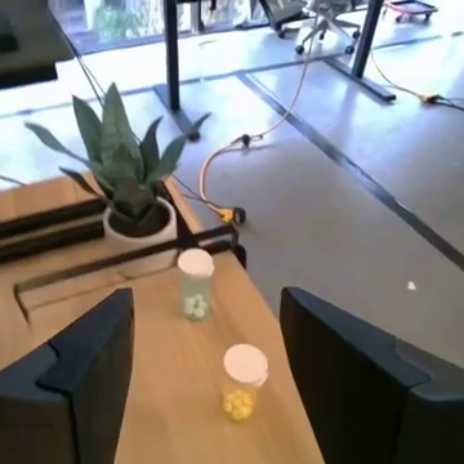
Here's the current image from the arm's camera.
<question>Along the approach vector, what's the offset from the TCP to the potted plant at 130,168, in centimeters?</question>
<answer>40.3</answer>
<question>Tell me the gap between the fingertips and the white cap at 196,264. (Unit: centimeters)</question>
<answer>20.7</answer>
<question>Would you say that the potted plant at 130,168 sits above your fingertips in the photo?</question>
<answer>yes</answer>
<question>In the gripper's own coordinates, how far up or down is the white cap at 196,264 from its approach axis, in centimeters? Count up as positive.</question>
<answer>-7.8</answer>
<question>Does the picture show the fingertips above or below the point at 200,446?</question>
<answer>above</answer>
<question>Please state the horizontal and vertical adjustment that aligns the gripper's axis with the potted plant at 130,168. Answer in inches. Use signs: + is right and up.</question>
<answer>[-2.6, -1.9]</answer>
